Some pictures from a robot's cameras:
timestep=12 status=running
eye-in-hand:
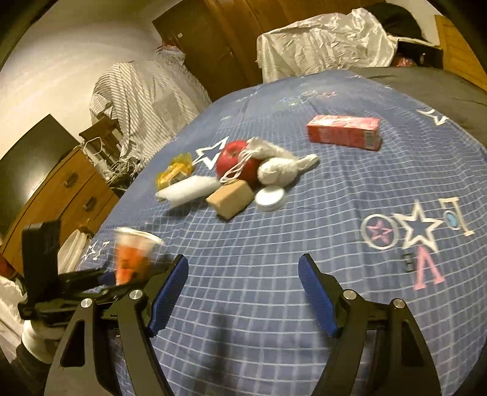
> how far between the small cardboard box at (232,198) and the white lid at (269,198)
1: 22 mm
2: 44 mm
2
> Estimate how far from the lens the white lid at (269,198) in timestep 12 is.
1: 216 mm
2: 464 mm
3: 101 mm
1
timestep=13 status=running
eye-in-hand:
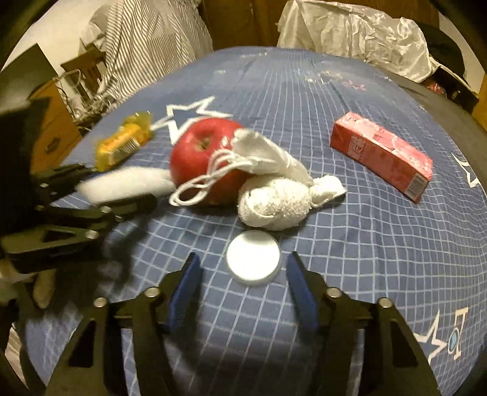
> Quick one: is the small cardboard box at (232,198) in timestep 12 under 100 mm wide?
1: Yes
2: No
1
